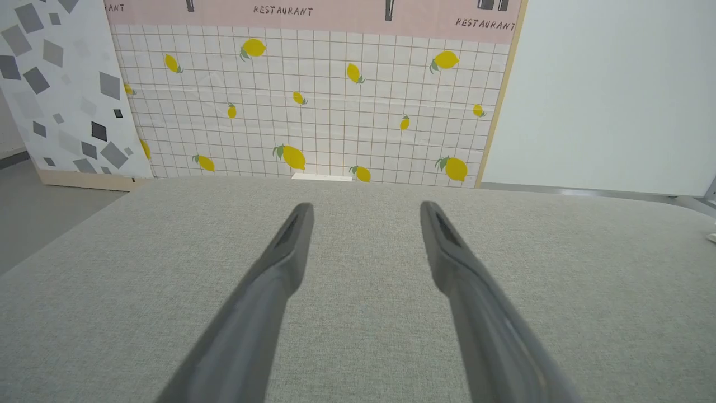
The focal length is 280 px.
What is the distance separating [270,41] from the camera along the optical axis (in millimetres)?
845

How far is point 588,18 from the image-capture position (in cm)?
90.8

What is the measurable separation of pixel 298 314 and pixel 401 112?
2.652 ft

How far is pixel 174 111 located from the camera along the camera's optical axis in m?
0.969

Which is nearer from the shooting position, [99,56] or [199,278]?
[199,278]

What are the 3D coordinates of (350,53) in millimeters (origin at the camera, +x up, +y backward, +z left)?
(432, -851, 21)

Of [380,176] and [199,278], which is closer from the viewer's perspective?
[199,278]

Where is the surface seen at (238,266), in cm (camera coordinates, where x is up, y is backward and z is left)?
(-7.9, -29.0, 12.6)

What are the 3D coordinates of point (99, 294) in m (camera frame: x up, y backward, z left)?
(-0.099, -0.253, 0.249)

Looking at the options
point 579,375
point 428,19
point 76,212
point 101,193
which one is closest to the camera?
point 579,375

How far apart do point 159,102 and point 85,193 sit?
599 millimetres

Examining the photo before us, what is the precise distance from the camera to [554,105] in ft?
3.446

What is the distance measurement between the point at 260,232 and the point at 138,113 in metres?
0.985

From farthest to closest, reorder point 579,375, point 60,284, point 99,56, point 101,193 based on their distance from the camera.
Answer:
1. point 101,193
2. point 99,56
3. point 60,284
4. point 579,375

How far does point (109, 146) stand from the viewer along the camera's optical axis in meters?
1.041

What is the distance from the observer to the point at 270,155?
40.55 inches

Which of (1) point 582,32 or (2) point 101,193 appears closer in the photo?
(1) point 582,32

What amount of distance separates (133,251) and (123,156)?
40.44 inches

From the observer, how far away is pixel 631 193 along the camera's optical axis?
1197mm

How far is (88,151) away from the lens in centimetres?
105.6

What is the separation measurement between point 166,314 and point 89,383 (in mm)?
66

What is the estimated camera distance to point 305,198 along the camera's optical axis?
427mm

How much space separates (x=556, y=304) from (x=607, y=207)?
331 millimetres
